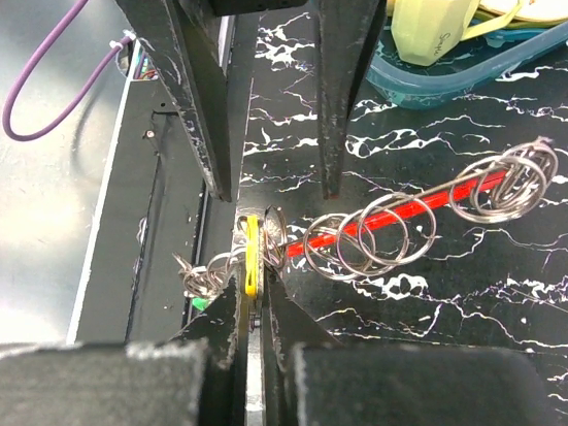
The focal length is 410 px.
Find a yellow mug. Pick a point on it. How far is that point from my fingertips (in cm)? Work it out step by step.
Where the fingertips would meet: pixel (254, 274), depth ≈ 14.9 cm
Yellow mug: pixel (437, 1), depth ≈ 36.8 cm
Forward = object depth - fingertip depth = 36.8 - 14.9 = 21.9 cm
Right of the fingertips ≈ 16.6 cm
Down from the fingertips ≈ -22.2 cm
Total distance = √(forward² + right² + down²) = √(21.9² + 16.6² + (-22.2)²) = 35.3 cm
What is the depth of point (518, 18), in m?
0.42
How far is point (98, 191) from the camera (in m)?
0.49
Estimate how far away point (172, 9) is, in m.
0.11
